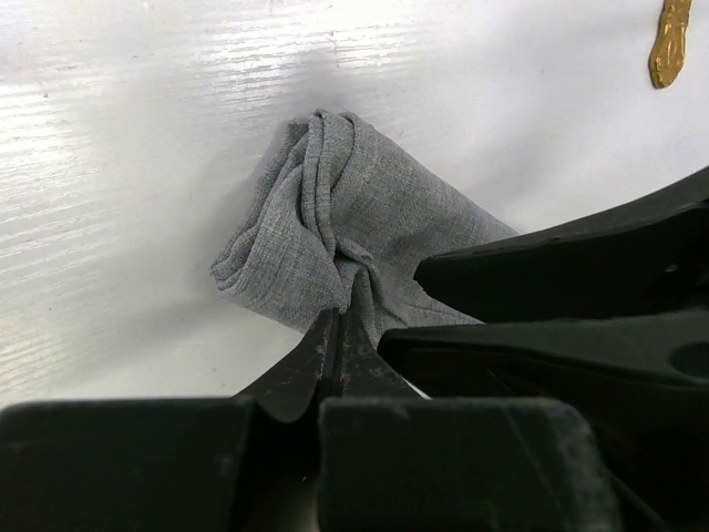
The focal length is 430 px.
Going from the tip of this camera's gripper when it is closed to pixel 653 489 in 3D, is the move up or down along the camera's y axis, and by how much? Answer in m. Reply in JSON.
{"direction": "down", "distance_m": 0.028}

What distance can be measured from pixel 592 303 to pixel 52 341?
0.593 feet

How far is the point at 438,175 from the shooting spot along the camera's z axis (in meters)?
0.204

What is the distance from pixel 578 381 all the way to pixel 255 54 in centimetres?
14.5

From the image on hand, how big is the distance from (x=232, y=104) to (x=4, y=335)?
110mm

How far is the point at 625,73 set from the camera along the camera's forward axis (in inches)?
9.50

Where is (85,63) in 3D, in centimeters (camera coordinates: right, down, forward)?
(-8.4, -6.5, 13.3)

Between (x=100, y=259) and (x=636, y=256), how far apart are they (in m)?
0.170

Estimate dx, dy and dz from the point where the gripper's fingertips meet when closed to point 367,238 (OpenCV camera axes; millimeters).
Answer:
(10, -30, 29)

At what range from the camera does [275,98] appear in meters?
0.161

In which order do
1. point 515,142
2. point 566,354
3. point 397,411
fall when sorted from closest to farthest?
point 397,411
point 566,354
point 515,142

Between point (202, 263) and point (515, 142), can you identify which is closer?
point (202, 263)

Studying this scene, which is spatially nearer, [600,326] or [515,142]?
[600,326]

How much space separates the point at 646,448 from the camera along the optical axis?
84 mm

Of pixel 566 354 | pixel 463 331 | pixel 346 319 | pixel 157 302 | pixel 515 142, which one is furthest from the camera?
pixel 515 142

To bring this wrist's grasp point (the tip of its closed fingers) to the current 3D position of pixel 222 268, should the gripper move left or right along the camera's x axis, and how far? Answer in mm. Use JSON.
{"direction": "left", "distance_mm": 42}

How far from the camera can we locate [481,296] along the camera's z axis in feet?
0.495

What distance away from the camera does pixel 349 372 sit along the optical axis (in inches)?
3.58

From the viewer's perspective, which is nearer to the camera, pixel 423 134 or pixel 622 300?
pixel 622 300

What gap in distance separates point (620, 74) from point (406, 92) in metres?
0.143

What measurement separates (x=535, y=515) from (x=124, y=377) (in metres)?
0.171

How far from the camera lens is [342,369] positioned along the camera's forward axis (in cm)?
9.3

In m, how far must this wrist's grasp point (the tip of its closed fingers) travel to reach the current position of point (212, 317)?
0.058

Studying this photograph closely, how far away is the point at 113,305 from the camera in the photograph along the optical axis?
6.13 inches

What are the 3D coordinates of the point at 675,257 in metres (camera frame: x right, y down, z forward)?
(0.085, -0.004, 0.115)

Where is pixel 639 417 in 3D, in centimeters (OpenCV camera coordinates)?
(5.4, 2.8, 8.1)

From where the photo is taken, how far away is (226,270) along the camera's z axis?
15.1cm
